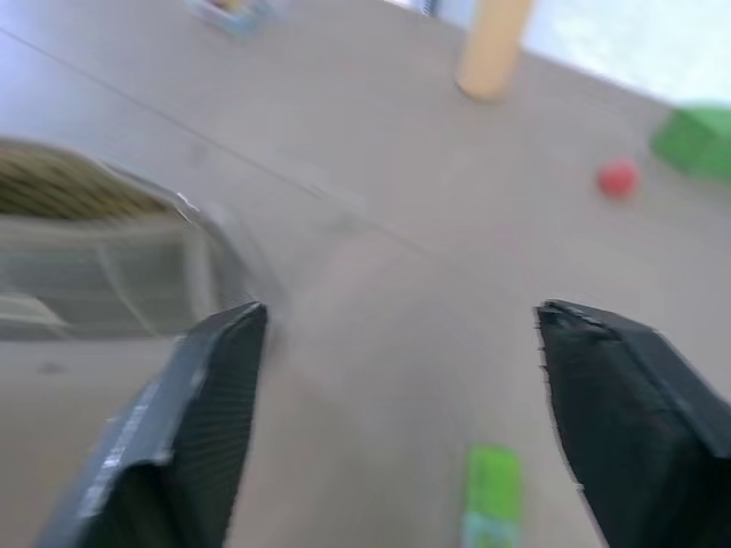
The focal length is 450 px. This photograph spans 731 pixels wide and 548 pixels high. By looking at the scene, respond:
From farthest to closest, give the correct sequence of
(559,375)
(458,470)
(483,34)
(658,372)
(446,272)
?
1. (483,34)
2. (446,272)
3. (458,470)
4. (559,375)
5. (658,372)

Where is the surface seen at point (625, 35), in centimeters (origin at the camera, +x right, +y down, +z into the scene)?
(41.4, -37.0, 69.2)

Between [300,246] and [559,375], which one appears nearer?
[559,375]

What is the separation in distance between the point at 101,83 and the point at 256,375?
0.480 m

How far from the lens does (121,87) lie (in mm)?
450

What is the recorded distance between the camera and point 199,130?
416mm

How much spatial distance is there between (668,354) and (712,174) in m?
0.501

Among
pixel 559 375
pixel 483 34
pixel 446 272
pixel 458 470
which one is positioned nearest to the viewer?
pixel 559 375

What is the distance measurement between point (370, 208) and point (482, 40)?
9.59 inches

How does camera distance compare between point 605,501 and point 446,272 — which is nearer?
point 605,501

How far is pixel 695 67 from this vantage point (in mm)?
672

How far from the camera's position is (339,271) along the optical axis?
329 mm

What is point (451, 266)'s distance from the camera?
341 mm

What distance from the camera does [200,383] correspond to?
65 millimetres

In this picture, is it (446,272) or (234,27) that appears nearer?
(446,272)

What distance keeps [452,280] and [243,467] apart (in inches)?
10.56

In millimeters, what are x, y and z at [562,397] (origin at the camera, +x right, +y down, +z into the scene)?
(40, 25, 89)

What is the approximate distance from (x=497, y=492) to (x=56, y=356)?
0.252 metres

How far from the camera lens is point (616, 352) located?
0.071 m

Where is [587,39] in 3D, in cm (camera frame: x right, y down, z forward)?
(36.9, -37.8, 71.9)

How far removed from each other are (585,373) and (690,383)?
1.7 centimetres

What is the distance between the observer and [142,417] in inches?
2.37

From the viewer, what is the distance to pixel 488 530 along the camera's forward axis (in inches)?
8.53
